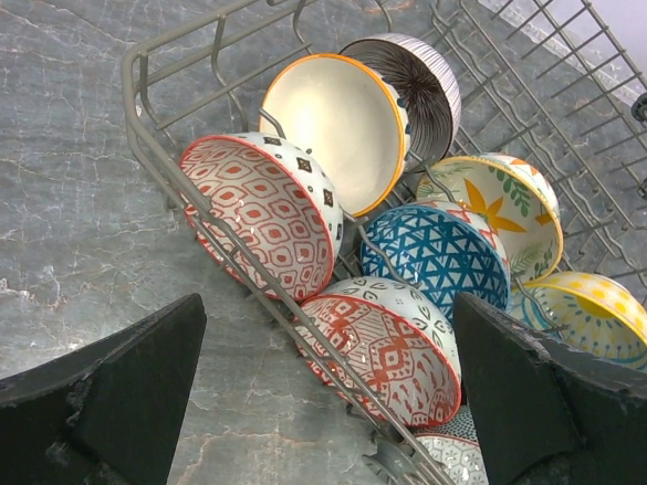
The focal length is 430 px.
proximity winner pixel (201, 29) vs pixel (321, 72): pixel (321, 72)
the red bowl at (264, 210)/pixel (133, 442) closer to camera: pixel (133, 442)
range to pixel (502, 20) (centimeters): 52.4
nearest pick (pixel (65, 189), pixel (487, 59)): pixel (65, 189)
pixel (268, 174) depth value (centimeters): 29.9
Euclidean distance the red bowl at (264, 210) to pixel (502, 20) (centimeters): 41.8
